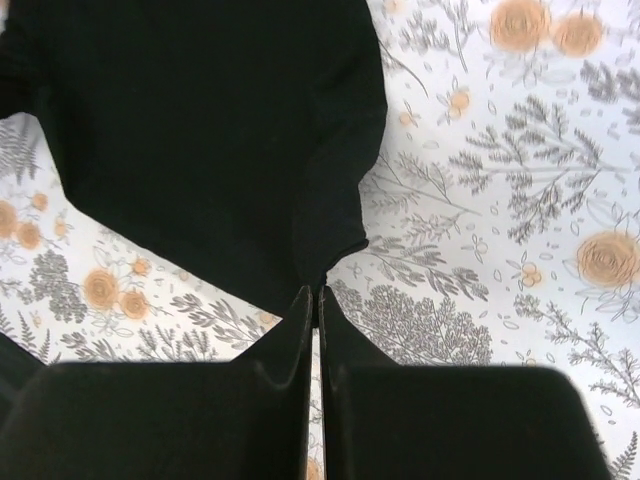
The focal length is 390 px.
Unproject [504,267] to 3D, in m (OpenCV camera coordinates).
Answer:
(0.139, 0.017, 0.295)

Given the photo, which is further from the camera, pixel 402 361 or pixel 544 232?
pixel 402 361

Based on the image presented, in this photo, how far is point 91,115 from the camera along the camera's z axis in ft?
1.270

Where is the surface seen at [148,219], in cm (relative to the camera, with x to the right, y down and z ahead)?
(-16.1, -2.3, 36.6)

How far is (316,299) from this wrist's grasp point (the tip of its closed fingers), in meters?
0.019

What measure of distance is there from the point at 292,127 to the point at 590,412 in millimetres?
314

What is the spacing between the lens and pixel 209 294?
360 mm

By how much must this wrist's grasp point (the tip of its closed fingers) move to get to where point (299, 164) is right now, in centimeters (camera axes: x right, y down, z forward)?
(-1.6, -8.5, 17.3)

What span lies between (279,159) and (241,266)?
0.319ft

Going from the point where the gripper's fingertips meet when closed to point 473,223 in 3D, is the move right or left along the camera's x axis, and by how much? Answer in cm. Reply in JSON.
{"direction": "right", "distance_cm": 11.8}

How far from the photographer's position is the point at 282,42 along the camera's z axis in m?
0.320

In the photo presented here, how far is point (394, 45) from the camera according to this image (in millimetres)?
307

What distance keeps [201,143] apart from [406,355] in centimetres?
25.5

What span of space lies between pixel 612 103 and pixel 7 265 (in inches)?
22.68

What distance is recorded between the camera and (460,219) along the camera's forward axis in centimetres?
30.1

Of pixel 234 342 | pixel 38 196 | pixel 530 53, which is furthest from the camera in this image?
pixel 38 196

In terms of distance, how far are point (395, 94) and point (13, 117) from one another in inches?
15.55

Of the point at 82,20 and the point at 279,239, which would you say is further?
the point at 82,20

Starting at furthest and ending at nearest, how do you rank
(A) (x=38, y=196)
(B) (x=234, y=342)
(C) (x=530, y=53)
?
(A) (x=38, y=196), (B) (x=234, y=342), (C) (x=530, y=53)

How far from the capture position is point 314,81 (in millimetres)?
315

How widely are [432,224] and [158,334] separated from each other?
27.3 cm

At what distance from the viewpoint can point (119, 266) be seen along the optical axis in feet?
1.258

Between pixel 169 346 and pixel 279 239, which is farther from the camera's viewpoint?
pixel 169 346

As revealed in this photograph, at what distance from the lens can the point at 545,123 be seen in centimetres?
28.3

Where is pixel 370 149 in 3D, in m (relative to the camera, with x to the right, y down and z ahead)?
(0.038, -0.073, 0.302)

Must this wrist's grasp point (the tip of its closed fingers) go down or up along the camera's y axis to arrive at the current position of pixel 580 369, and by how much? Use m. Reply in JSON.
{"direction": "down", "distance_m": 0.072}

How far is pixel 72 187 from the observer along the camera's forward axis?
1.254ft
